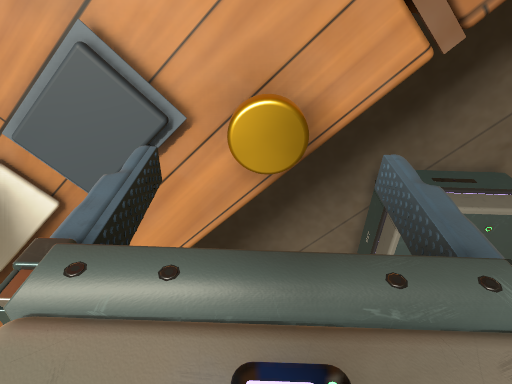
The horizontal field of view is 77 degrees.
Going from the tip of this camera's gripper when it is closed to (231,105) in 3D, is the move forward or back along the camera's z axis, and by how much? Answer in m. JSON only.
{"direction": "forward", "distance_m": 0.085}

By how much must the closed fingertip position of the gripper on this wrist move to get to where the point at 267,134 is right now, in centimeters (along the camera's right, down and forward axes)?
(0.1, -2.6, 5.1)

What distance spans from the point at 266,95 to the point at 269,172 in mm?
53

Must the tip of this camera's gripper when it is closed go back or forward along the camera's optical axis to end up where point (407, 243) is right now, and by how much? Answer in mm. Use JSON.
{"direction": "back", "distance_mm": 35}

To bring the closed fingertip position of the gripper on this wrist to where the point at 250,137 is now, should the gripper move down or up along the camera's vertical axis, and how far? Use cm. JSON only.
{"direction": "up", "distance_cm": 2.4}

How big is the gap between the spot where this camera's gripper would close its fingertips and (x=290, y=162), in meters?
0.064

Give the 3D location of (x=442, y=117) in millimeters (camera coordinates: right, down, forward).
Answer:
(599, -239, 1030)

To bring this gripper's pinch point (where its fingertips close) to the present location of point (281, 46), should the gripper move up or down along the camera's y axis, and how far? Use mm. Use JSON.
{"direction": "up", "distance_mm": 90}

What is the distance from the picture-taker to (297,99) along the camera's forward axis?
245mm

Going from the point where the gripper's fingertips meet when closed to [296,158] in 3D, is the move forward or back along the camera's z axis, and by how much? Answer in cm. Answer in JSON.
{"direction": "forward", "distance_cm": 6.0}

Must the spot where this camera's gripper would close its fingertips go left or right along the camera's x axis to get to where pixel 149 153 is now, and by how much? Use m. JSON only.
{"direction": "left", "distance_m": 0.057}

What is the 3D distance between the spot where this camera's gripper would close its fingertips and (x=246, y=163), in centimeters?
6.4

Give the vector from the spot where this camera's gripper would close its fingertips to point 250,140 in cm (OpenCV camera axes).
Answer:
(-1.1, -2.2, 5.3)

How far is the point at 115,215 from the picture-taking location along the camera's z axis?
112mm

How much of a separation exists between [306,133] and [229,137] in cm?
5.2

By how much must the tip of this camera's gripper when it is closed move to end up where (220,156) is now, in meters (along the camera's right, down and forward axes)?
(-0.037, -0.018, 0.109)

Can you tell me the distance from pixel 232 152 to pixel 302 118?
0.172ft

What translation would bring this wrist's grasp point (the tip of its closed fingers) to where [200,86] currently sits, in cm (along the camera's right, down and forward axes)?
(-4.8, -6.7, 7.7)

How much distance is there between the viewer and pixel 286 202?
3.987 ft

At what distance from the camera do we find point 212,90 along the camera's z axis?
0.795 feet
